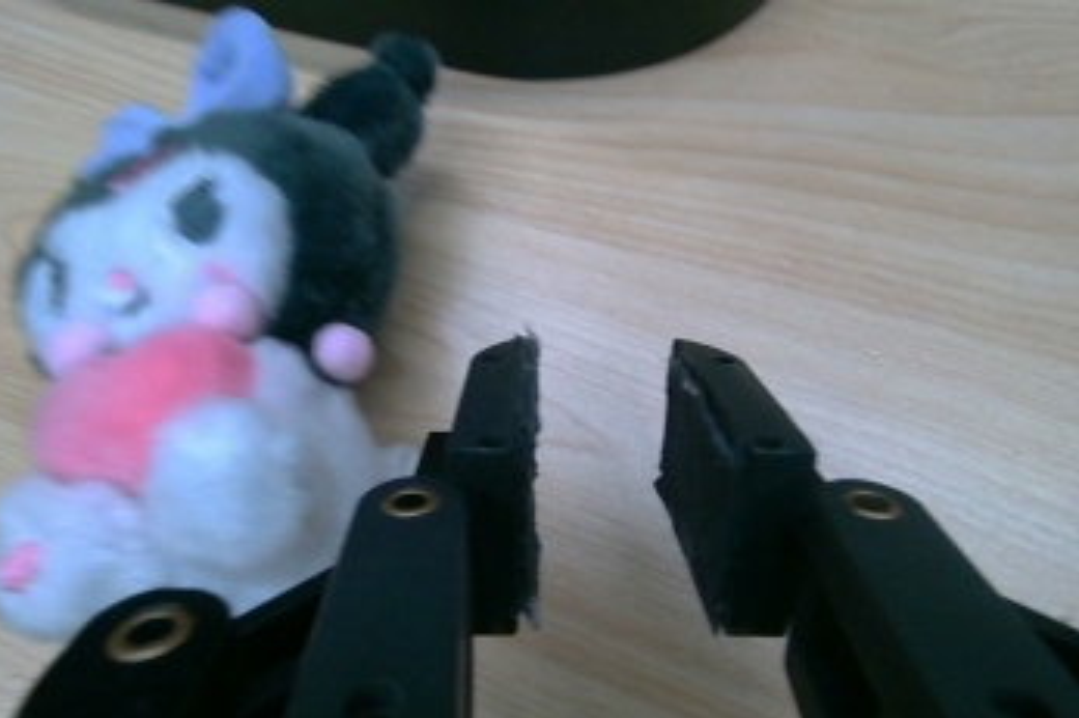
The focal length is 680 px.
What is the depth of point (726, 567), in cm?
7.7
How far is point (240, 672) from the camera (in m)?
0.06
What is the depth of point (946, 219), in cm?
16.0
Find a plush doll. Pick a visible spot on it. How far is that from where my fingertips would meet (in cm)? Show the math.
Where the fingertips would meet: at (599, 412), depth ≈ 11.2 cm
Plush doll: at (185, 359), depth ≈ 9.8 cm
Forward = object depth − fingertip depth = 9.8 − 11.2 = -1.4 cm
Right of the fingertips ≈ -6.1 cm
Down from the fingertips ≈ -0.9 cm
Total distance = √(forward² + right² + down²) = √((-1.4)² + (-6.1)² + (-0.9)²) = 6.3 cm
